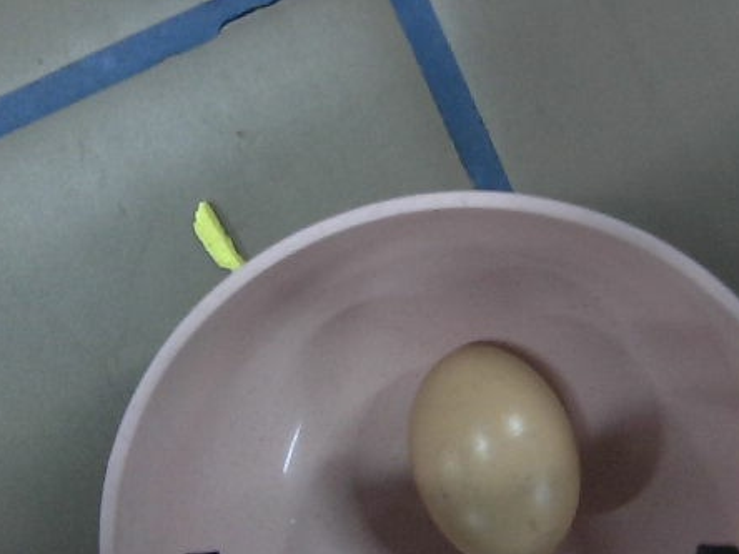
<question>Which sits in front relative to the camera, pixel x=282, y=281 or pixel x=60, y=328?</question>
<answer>pixel x=282, y=281</answer>
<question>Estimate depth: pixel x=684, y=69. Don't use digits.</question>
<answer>eight inches</answer>
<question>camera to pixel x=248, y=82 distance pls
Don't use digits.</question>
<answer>eight inches</answer>
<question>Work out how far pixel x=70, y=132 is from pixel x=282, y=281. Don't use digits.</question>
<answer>three inches</answer>
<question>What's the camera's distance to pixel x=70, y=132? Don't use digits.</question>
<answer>eight inches</answer>
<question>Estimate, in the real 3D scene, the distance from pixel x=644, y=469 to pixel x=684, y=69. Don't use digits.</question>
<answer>four inches</answer>
